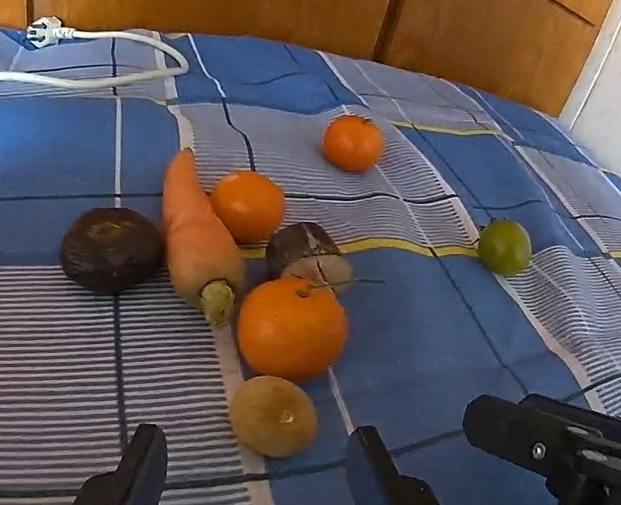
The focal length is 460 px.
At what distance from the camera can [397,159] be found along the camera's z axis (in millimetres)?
325

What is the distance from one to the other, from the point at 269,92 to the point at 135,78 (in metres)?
0.114

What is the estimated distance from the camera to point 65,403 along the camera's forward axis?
0.135 meters

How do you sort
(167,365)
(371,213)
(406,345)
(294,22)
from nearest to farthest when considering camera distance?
(167,365) → (406,345) → (371,213) → (294,22)

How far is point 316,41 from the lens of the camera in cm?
49.6

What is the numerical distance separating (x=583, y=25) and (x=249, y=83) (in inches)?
22.88

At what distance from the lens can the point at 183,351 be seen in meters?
0.166

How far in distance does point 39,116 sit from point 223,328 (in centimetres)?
18.6

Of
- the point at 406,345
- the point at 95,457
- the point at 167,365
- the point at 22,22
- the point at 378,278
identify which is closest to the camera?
the point at 95,457

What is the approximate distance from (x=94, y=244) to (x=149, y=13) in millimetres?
347

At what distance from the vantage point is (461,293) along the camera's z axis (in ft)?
0.790

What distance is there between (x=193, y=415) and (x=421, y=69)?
54.4 cm

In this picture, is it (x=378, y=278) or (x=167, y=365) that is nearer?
(x=167, y=365)

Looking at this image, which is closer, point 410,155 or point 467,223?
point 467,223

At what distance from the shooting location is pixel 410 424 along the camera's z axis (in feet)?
0.551

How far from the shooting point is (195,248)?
0.177 metres

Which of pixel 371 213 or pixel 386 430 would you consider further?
pixel 371 213

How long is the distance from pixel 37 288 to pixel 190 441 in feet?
0.306

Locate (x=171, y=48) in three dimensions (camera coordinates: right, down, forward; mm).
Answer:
(-116, -183, 367)

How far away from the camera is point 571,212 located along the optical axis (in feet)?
1.240

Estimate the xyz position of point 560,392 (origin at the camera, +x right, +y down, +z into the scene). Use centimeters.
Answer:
(12.6, 6.4, 19.8)

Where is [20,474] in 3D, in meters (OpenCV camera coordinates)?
(-0.089, 0.067, 0.110)

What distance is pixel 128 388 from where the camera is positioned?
148 mm
